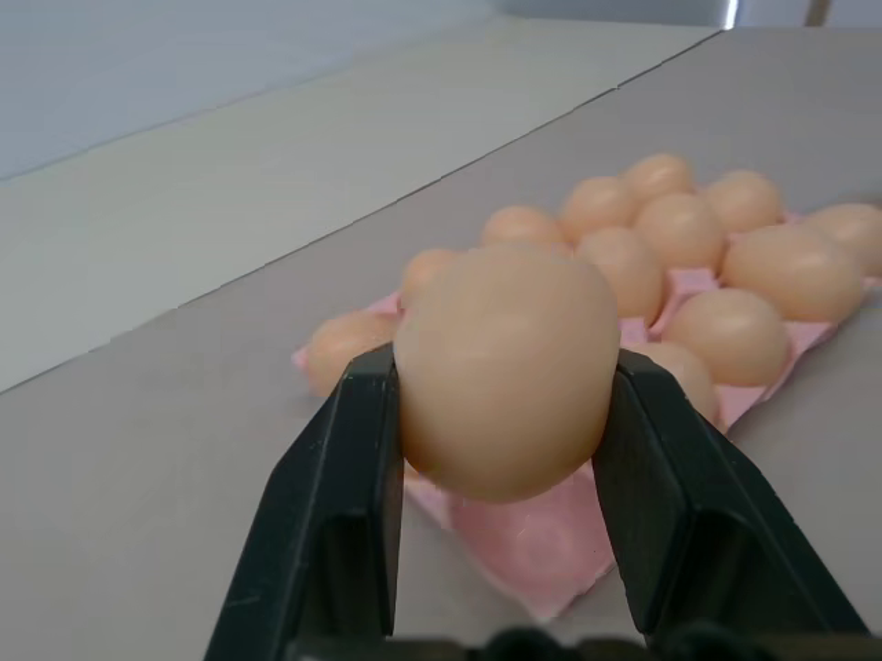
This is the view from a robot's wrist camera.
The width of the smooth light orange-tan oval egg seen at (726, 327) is 3.7 cm.
